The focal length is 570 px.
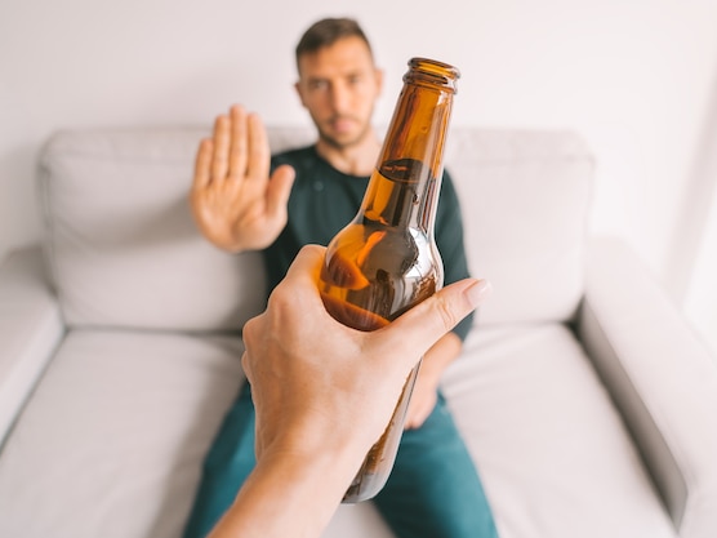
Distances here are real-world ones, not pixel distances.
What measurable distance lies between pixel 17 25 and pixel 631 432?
156 centimetres

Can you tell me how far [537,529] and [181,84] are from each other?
1191 millimetres

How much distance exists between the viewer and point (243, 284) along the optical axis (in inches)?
50.2

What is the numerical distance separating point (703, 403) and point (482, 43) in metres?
0.88

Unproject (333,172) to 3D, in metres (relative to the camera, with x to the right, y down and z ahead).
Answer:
(-0.05, -0.20, 1.20)

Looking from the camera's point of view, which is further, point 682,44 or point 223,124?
point 682,44

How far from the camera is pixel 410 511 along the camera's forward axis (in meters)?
0.91

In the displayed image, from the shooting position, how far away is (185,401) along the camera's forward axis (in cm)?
115

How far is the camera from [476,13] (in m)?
1.29

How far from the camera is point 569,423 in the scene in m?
1.10

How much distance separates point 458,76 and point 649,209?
4.33 ft

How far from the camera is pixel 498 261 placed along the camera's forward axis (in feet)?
4.13

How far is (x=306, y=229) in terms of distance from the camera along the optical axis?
1.17 m

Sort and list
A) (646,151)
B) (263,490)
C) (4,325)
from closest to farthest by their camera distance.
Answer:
(263,490)
(4,325)
(646,151)

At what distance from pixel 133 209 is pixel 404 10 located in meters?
0.75

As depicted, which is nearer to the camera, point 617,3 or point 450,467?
point 450,467

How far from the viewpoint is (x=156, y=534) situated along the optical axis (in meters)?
0.91

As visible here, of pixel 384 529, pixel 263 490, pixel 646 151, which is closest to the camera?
pixel 263 490

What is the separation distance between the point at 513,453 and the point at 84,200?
1014 mm

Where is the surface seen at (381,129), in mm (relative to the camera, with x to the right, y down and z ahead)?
(52, -323, 1323)

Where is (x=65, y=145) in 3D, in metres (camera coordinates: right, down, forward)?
(-0.64, -0.27, 1.23)

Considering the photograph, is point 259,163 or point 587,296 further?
point 587,296

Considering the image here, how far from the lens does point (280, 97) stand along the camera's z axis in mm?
1378
